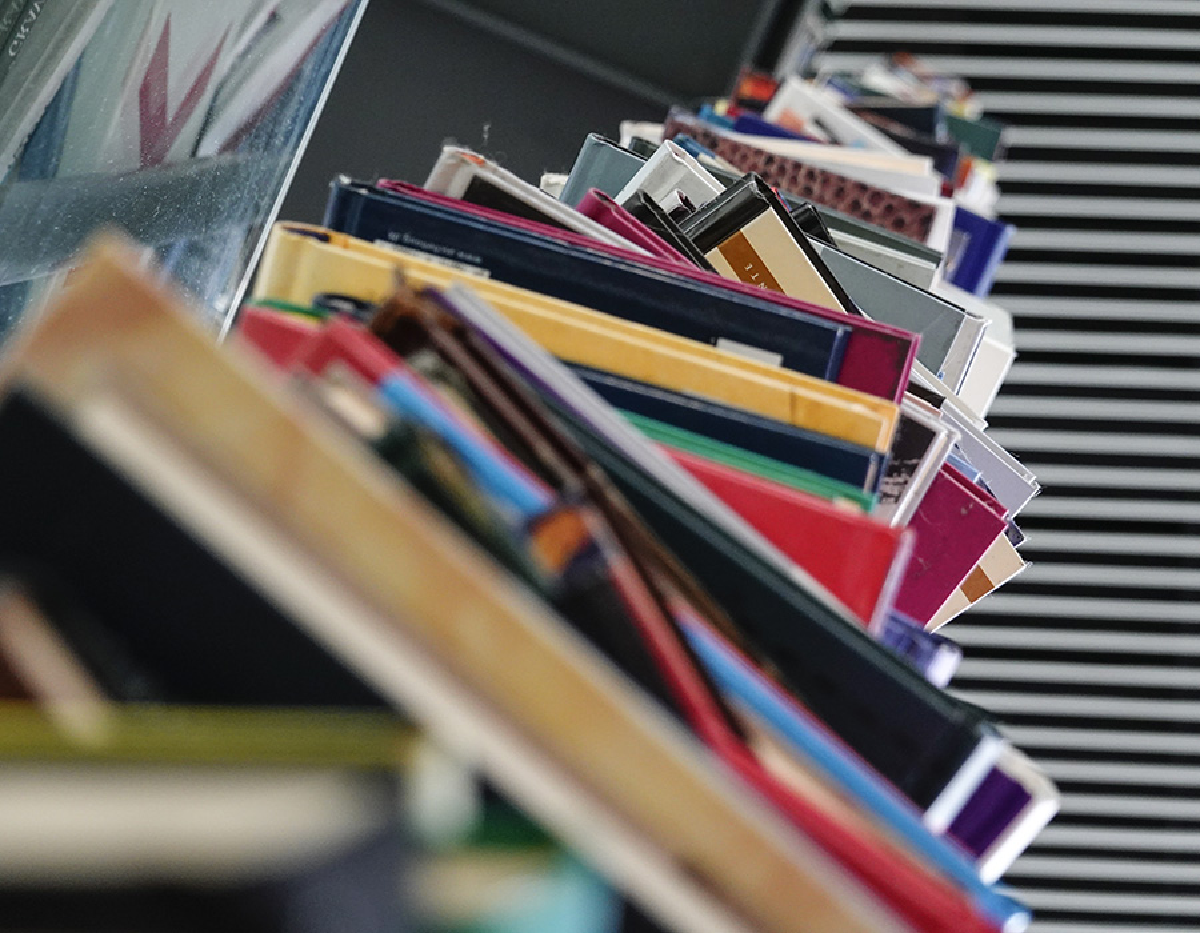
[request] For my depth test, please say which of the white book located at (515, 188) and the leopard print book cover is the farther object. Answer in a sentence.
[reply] The leopard print book cover is deeper.
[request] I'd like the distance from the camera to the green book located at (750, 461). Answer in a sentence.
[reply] The camera is 94.4 centimeters from the green book located at (750, 461).
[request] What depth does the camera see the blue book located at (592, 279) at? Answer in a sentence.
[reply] It's about 103.2 centimeters away.
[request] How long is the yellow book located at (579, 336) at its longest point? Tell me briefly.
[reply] Around 27.1 centimeters long.
